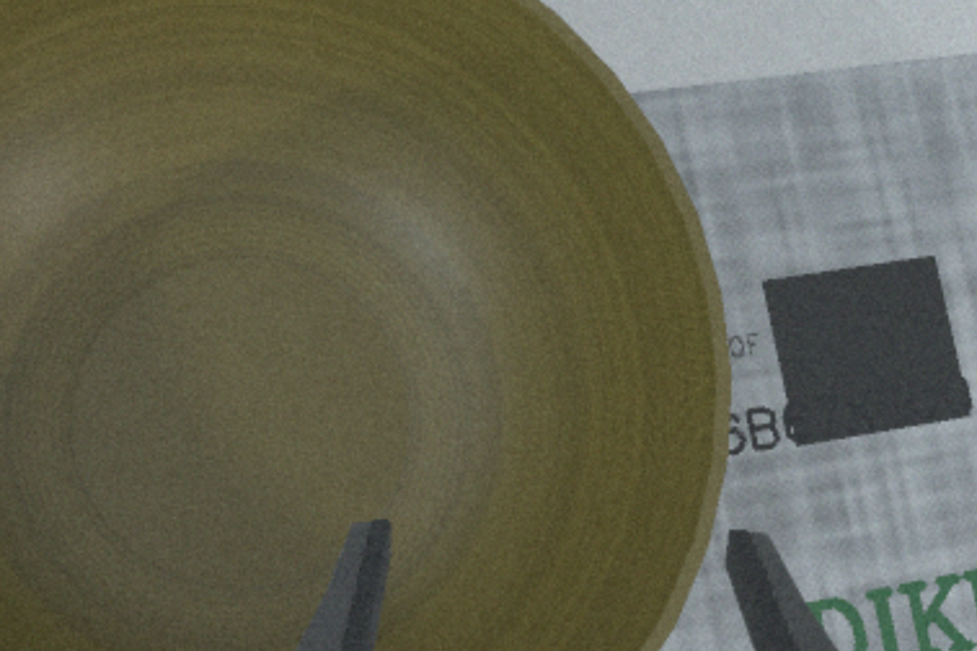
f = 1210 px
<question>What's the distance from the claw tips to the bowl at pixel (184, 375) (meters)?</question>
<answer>0.155</answer>
